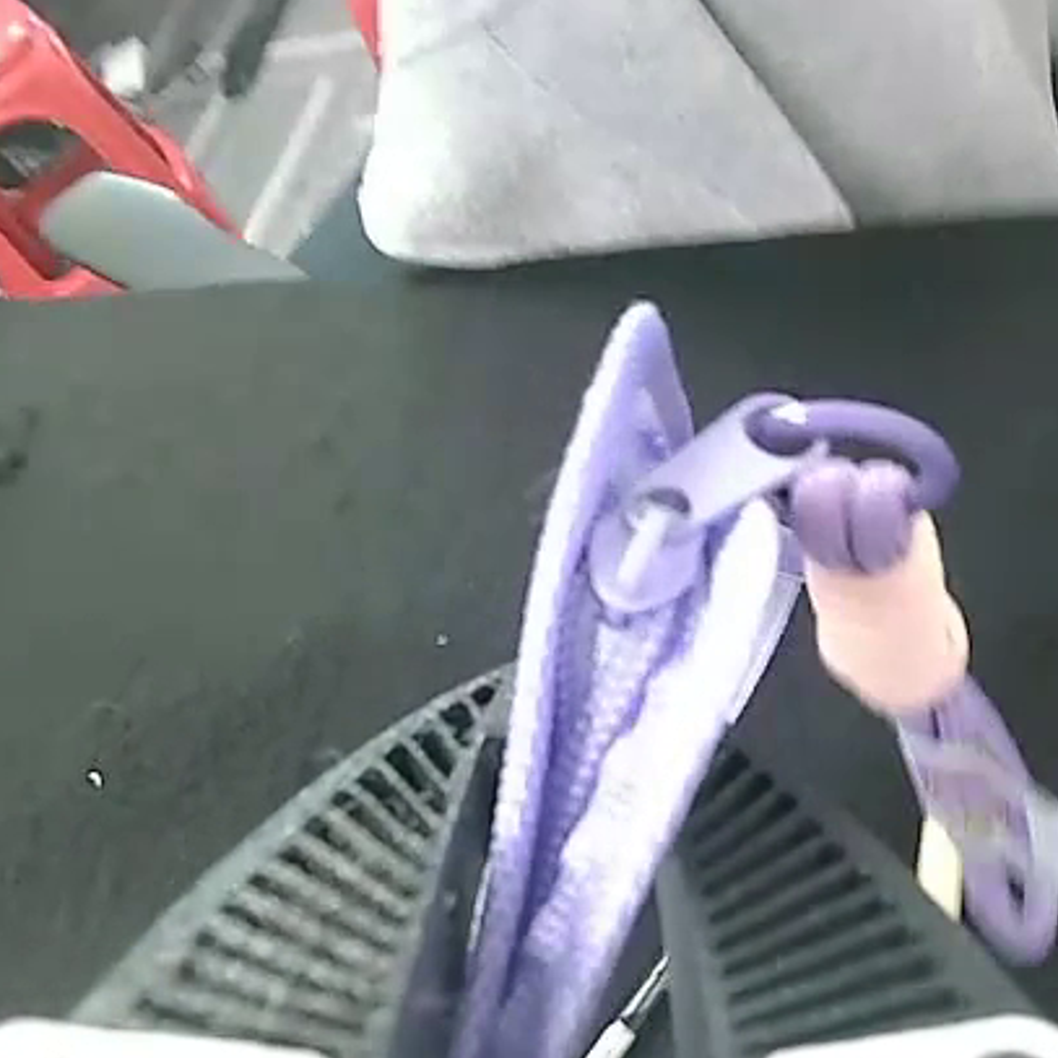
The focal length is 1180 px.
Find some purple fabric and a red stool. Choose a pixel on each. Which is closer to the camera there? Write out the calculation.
Purple fabric: at (627, 700), depth ≈ 11.5 cm
Red stool: at (32, 81), depth ≈ 141.8 cm
Depths: 11.5 < 141.8
Answer: purple fabric
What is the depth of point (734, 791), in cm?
10.8
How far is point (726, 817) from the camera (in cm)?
10.5
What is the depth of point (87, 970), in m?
0.419
